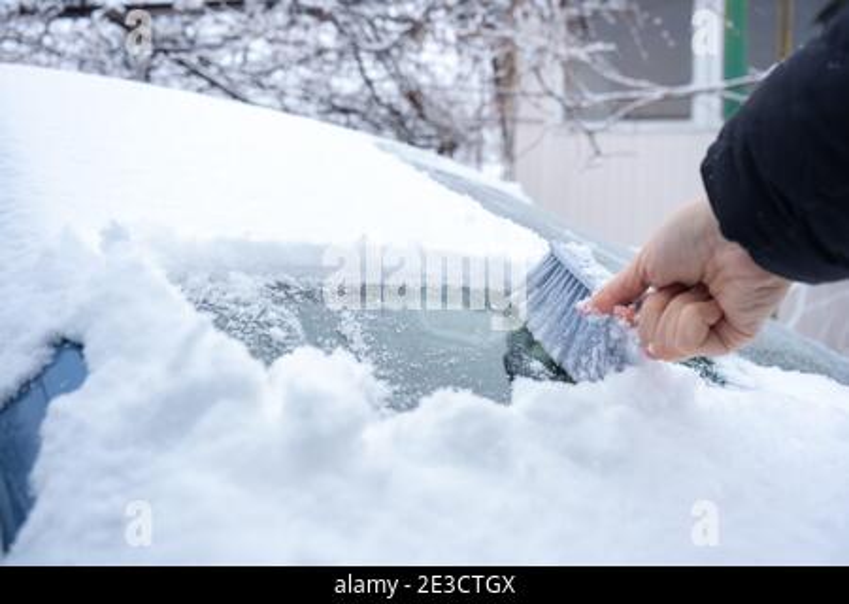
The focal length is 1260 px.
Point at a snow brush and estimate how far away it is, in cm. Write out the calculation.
Pixel: (572, 318)
Edges: (551, 242), (602, 378)
Span in pixels = √((602 − 551)² + (378 − 242)²) = 145 px
True span ≈ 9.5 cm
Distance = focal length × true span / span in pixels = 1260 × 9.5 / 145 = 82.6 cm
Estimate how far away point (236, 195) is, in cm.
86.4
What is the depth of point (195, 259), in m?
0.78
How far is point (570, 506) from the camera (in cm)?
64.2
